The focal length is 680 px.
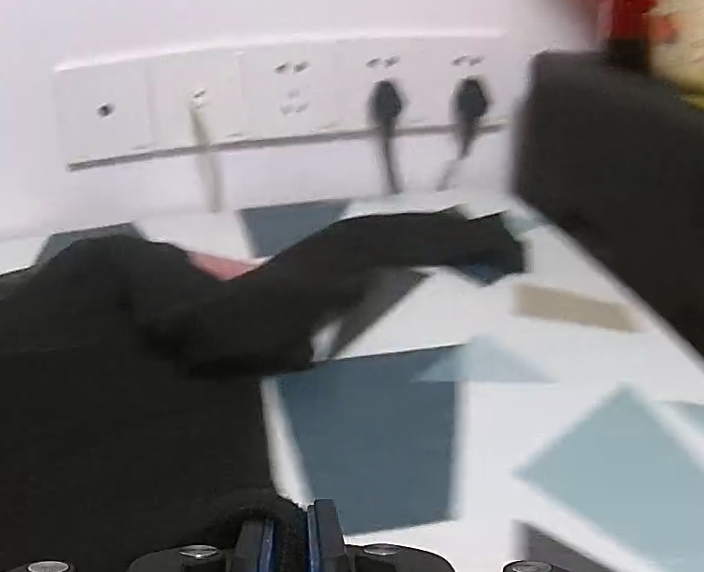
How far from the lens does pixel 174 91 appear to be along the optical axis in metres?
0.488

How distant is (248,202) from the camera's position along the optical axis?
52.8 cm

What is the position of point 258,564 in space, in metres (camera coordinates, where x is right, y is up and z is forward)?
(-0.013, -0.041, 0.097)

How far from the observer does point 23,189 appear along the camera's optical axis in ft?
1.597

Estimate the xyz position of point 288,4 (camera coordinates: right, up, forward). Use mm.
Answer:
(-42, 208, 485)

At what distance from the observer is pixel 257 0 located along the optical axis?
0.479 metres

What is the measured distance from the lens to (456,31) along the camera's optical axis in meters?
0.518

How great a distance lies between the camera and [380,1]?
498 millimetres

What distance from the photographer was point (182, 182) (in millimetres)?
512

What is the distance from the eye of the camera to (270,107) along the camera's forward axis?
50.7cm

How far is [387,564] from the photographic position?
0.095 metres

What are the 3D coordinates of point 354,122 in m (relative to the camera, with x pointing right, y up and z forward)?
(0.003, 0.124, 0.524)
